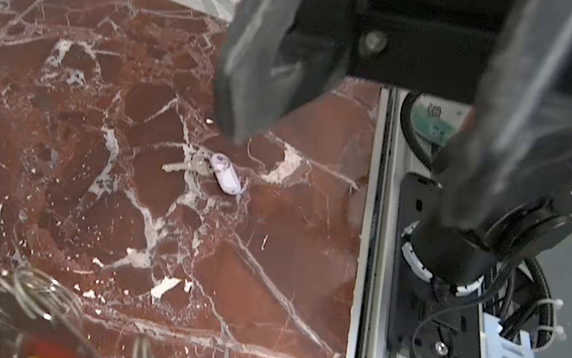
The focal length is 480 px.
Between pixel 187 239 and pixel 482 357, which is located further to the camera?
pixel 482 357

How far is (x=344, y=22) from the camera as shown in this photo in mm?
142

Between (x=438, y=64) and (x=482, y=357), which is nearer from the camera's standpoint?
(x=438, y=64)

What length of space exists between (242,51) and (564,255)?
570 millimetres

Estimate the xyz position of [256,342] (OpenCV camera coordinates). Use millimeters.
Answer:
(-26, 119, 391)

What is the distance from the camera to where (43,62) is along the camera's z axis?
0.50 metres

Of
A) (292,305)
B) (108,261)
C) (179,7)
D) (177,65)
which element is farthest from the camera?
(179,7)

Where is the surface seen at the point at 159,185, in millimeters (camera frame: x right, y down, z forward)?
(-122, 5, 453)

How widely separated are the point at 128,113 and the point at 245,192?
5.86 inches

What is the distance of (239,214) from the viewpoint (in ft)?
1.53

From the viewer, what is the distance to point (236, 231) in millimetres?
452

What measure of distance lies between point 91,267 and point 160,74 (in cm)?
26.0

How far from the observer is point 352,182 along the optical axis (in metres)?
0.55

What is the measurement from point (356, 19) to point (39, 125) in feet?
1.31

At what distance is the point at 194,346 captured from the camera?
369 mm

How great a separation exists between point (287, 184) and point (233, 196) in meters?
0.06

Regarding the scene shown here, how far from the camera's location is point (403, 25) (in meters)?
0.14

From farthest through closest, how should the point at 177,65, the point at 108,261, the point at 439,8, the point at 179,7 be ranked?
the point at 179,7 → the point at 177,65 → the point at 108,261 → the point at 439,8

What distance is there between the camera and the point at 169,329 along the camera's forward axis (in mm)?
369

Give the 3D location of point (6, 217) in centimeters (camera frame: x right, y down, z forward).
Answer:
(-23.7, 3.2, 37.0)

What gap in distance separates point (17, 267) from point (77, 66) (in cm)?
25.4

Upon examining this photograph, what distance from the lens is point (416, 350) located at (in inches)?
16.94

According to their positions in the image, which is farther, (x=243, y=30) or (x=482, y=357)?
(x=482, y=357)
